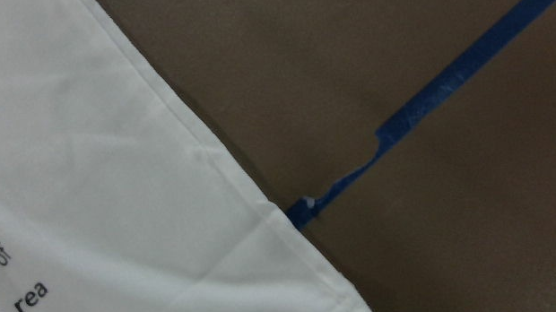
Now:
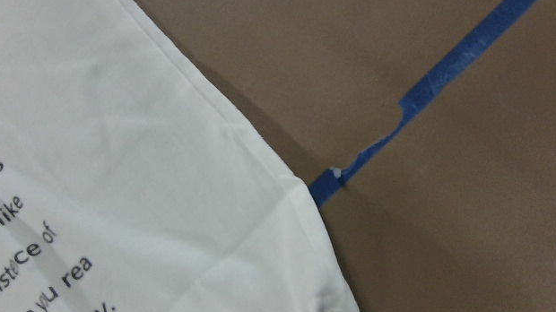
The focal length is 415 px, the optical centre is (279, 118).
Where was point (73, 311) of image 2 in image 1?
out of view
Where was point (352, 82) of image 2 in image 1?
[329, 111]
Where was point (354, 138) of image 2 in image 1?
[329, 167]
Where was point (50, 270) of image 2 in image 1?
[2, 295]
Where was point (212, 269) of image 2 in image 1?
[176, 300]
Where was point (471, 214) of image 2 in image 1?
[444, 250]
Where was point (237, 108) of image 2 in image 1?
[210, 132]
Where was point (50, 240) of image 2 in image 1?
[4, 263]
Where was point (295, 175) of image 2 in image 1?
[271, 201]
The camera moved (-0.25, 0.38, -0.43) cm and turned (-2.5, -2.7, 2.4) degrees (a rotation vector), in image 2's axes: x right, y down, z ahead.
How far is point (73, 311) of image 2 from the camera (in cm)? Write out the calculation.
Same point in image 1: out of view, so can't triangulate
Estimated depth ≈ 19.6 cm
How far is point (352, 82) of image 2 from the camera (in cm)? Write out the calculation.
Same point in image 1: (329, 111)
Lens distortion: small
Corrected for the turn = (329, 111) rotated by (2.5, 2.7, -2.4) degrees = (348, 90)
Shift in y = 90 - 82 = 8 px, too small to triangulate
Estimated depth ≈ 18.8 cm
